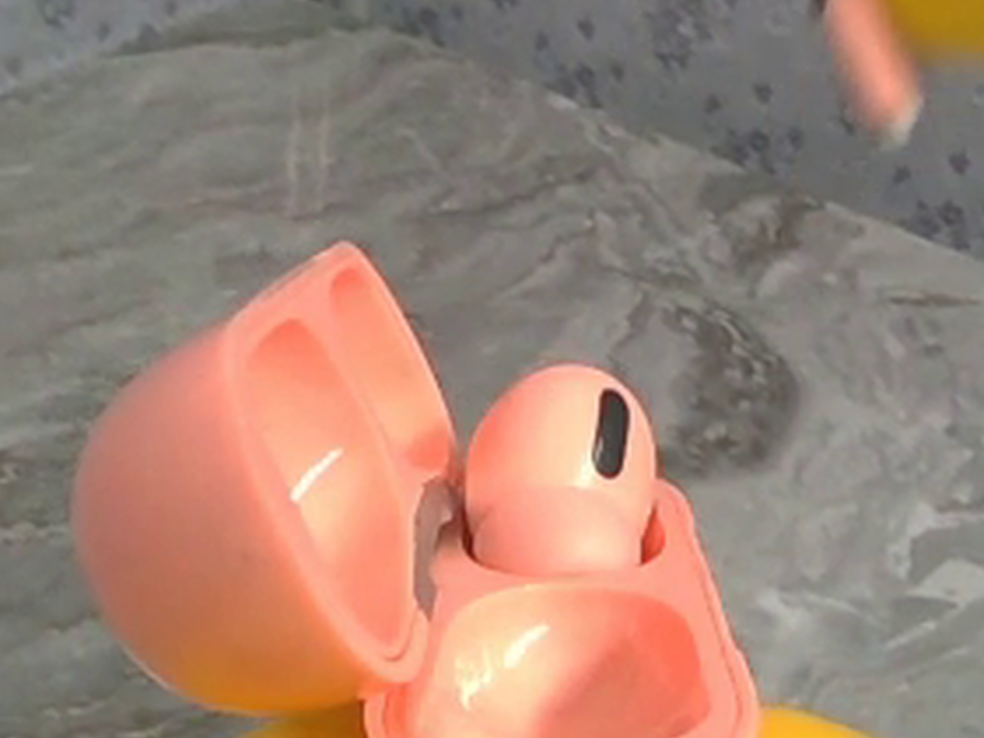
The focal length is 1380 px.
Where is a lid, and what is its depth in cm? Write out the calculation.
Pixel: (257, 477)
Edges: (179, 346), (391, 684)
Size in the image = √((391 - 179)² + (684 - 346)²) = 399 px
True size ≈ 2.0 cm
Depth = focal length × true size / size in the image = 1380 × 2.0 / 399 = 6.9 cm
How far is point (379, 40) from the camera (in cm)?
79.3
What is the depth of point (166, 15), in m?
0.800
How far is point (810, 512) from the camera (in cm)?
50.0
